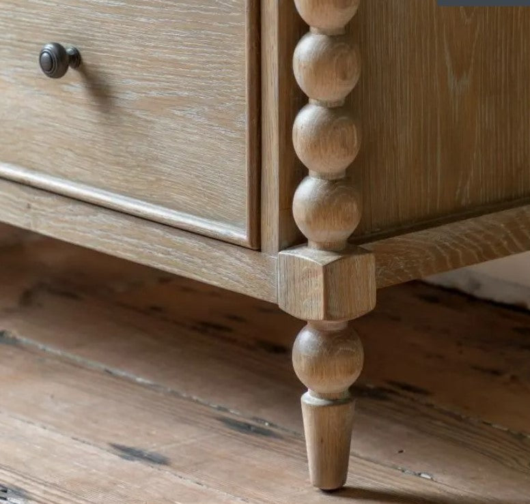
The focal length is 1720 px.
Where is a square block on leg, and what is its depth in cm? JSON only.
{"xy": [326, 283], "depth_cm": 113.4}
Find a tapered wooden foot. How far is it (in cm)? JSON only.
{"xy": [328, 396], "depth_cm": 117.7}
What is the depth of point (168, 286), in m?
1.643
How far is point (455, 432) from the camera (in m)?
1.291
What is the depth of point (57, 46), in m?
1.245
